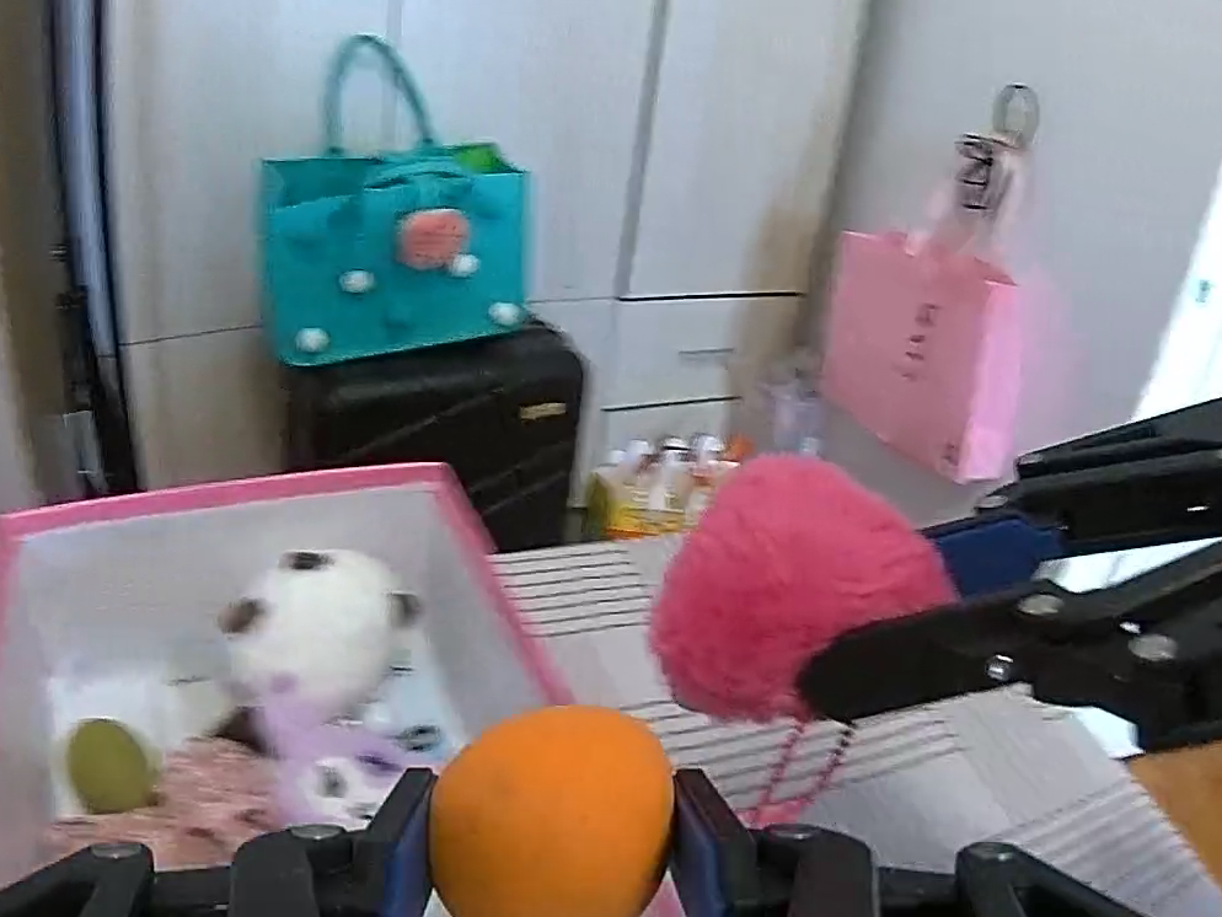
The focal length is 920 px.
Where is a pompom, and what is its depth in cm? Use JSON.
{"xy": [784, 607], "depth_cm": 17.8}
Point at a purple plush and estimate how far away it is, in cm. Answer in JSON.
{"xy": [326, 761], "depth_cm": 35.3}
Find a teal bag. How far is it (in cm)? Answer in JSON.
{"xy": [391, 263], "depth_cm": 94.7}
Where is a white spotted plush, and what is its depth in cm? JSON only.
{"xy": [311, 632], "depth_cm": 37.3}
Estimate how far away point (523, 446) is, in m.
1.115
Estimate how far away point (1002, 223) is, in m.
0.987
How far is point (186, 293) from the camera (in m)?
1.045
